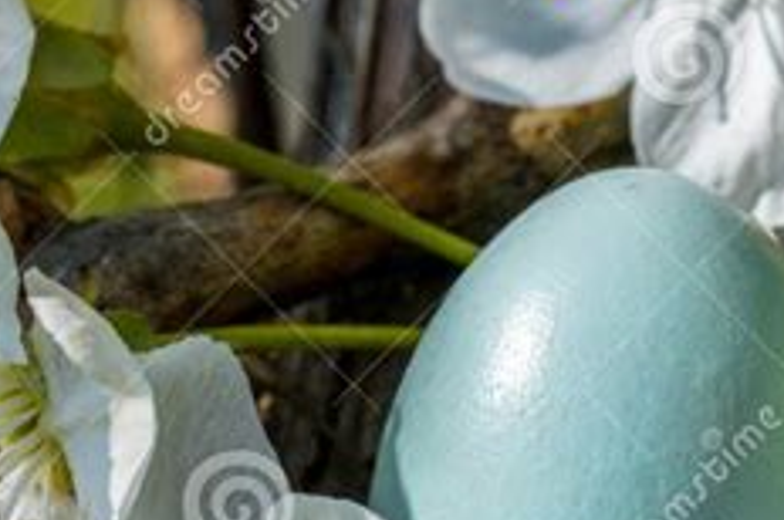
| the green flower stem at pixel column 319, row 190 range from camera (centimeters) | 20.4 |
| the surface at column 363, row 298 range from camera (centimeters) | 21.4 |
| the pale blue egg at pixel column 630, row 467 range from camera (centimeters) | 18.0 |
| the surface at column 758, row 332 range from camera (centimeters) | 18.3 |
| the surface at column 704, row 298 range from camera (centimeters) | 18.3 |
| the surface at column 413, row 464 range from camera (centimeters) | 18.7 |
